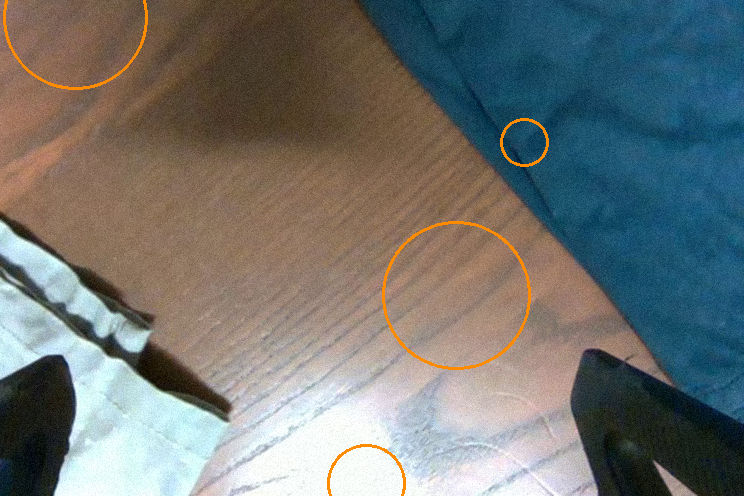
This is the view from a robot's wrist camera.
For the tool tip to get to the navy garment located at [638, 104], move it 6in to the right, 1in up and 6in forward.
